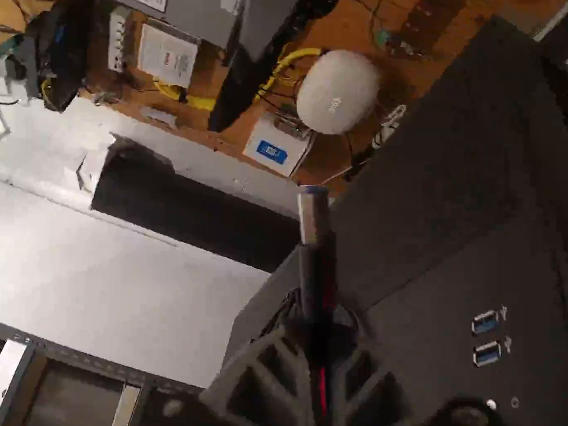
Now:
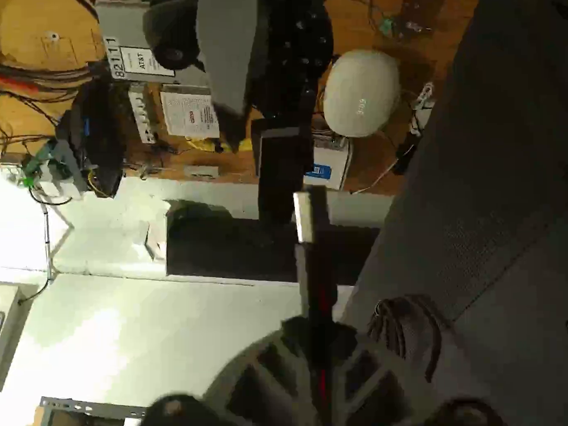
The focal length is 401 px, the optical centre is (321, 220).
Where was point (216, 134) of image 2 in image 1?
[186, 84]
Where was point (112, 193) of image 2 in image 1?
[61, 109]
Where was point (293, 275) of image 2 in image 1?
[218, 247]
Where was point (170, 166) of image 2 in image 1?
[128, 100]
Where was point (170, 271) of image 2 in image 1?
[94, 206]
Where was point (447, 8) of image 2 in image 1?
[442, 42]
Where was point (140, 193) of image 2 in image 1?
[89, 118]
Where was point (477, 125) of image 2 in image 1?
[441, 140]
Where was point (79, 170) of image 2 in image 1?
[36, 74]
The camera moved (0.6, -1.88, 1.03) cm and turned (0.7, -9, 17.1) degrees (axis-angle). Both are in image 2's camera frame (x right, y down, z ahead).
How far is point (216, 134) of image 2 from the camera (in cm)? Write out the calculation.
In image 1: (186, 84)
Lens distortion: small
Without the rotation = (186, 84) rotated by (-0.7, 9, -17.1) degrees = (222, 130)
Parallax in x = 222 - 216 = 6 px, too small to triangulate
Estimated depth ≈ 133.7 cm
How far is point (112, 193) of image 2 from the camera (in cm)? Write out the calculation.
In image 1: (61, 109)
Lens distortion: too large to triangulate
Estimated depth ≈ 136.9 cm
